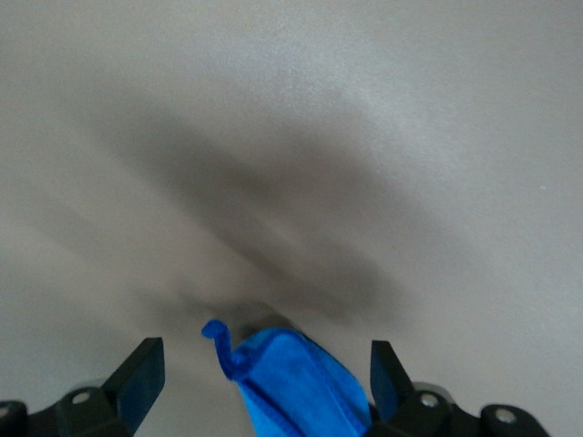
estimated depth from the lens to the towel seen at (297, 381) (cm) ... 19.5
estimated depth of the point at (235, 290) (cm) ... 19.1
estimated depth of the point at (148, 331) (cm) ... 19.9
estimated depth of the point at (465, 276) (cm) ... 18.4
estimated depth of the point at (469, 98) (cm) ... 16.1
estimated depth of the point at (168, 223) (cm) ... 18.2
